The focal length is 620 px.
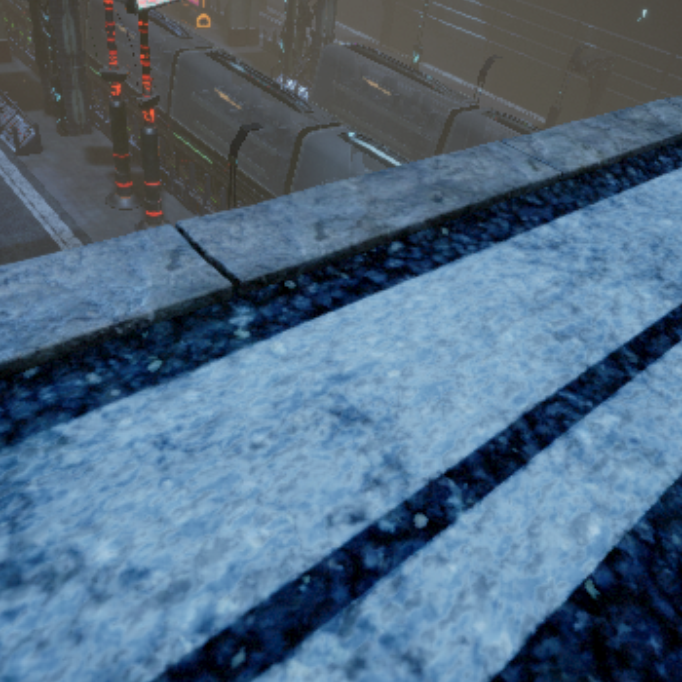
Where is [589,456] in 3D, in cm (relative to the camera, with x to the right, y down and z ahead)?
(44, 20, 110)

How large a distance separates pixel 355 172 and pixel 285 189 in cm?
255

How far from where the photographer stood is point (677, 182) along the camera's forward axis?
220 centimetres

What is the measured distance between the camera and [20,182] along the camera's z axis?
24.6m

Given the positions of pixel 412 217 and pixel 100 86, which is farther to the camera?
pixel 100 86

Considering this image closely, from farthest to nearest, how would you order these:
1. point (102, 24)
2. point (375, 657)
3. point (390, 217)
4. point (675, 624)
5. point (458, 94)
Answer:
point (458, 94) → point (102, 24) → point (390, 217) → point (675, 624) → point (375, 657)

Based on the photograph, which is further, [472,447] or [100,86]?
[100,86]

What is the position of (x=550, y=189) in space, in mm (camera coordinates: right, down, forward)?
(681, -493, 1972)

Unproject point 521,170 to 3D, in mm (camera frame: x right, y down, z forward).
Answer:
(583, -552, 1960)

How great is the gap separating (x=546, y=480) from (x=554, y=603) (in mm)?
216

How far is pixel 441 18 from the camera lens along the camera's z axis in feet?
139

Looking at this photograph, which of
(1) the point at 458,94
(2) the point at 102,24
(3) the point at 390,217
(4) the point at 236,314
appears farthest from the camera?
(1) the point at 458,94

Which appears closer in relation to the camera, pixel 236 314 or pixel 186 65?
pixel 236 314

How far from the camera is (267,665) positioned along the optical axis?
0.78 meters

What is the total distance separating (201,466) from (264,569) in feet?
0.65

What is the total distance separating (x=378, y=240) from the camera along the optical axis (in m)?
1.55

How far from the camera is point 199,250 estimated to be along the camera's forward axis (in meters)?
1.40

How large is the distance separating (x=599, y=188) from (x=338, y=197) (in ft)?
3.23

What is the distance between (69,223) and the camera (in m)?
22.9

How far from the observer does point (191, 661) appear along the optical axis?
2.53ft

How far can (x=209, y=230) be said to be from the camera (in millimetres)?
1445

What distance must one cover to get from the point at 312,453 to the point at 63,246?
75.7 feet

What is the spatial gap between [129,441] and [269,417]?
227mm
